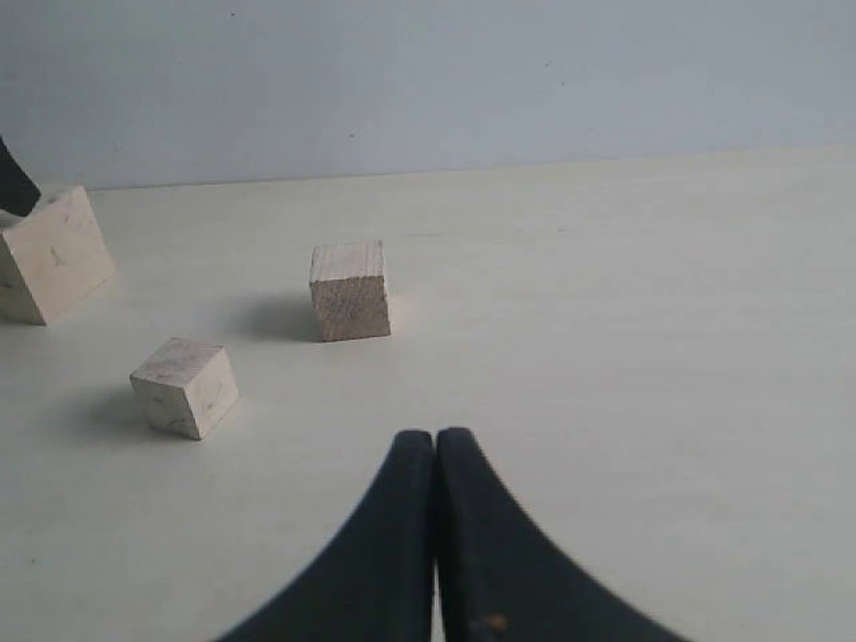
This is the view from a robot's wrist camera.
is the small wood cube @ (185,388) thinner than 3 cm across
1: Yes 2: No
2
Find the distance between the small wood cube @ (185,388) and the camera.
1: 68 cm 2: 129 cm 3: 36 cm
3
